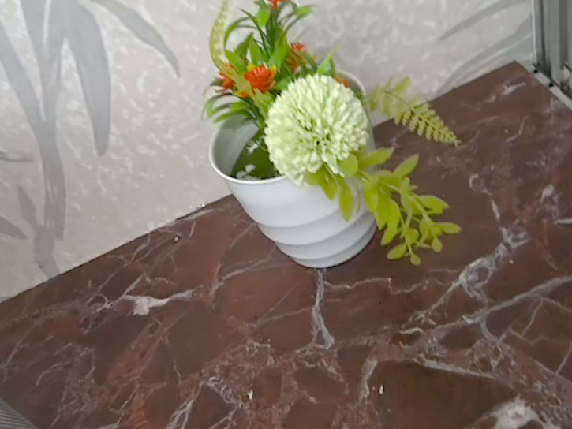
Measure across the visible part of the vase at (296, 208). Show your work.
Physical size ~ 14.5 cm
Edges: (211, 146), (357, 253)
Size in the image = sqrt((357 - 211)**2 + (253 - 146)**2) = 181 px
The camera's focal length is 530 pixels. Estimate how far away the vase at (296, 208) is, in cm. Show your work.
Depth = focal length * physical size / size in the image = 530 * 14.5 / 181 = 42.5 cm
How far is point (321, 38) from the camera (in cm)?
52.4
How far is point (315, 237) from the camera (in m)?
0.422
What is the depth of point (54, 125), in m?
0.525
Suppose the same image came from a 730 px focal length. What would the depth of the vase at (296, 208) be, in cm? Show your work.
Depth = focal length * physical size / size in the image = 730 * 14.5 / 181 = 58.5 cm
